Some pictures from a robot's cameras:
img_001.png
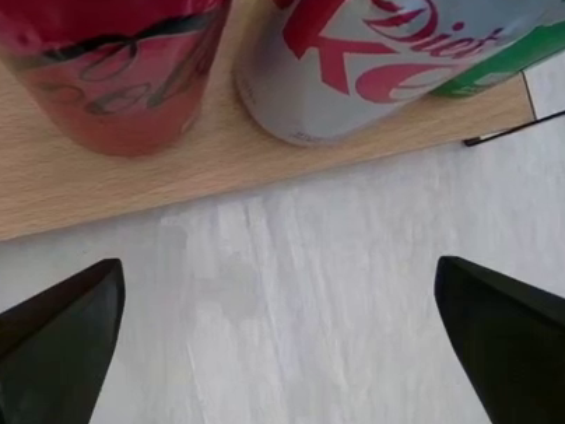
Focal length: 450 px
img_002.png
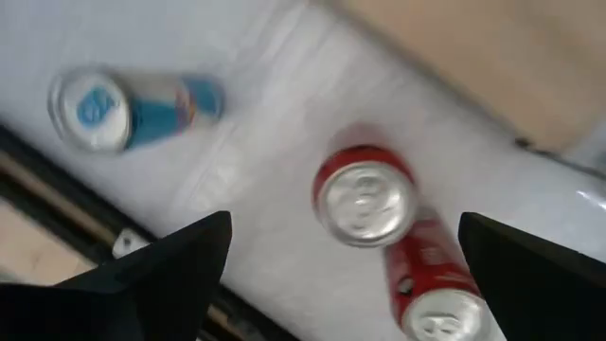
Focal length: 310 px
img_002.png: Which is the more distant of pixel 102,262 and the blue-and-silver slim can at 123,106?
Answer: pixel 102,262
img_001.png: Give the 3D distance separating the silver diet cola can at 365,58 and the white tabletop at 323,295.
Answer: 6.1 inches
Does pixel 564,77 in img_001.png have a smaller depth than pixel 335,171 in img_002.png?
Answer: no
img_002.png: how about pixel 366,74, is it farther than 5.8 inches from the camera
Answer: yes
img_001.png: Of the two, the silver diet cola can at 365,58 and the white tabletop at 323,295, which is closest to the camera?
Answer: the silver diet cola can
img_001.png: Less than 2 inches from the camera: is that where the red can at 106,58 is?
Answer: no
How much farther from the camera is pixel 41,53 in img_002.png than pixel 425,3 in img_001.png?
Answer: 8.3 inches
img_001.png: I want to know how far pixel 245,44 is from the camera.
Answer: 6.8 inches
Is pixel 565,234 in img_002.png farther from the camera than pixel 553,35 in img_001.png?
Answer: yes
